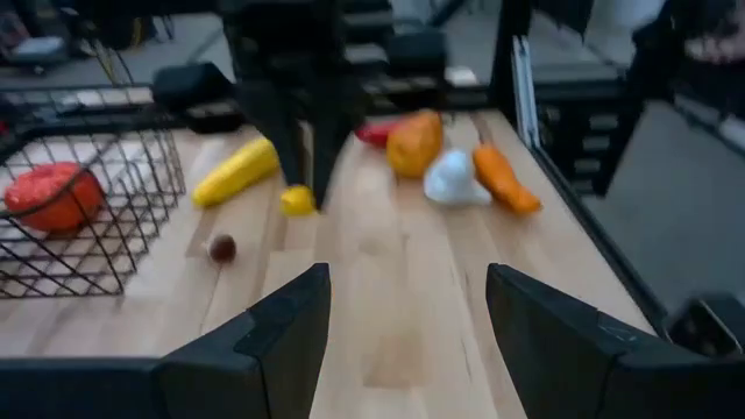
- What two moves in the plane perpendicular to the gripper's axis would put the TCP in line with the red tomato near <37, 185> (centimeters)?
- Left 35.1 cm, down 4.7 cm
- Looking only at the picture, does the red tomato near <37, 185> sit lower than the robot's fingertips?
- No
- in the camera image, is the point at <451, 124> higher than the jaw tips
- Yes
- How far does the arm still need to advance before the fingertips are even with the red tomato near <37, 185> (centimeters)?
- Roughly 26.4 cm
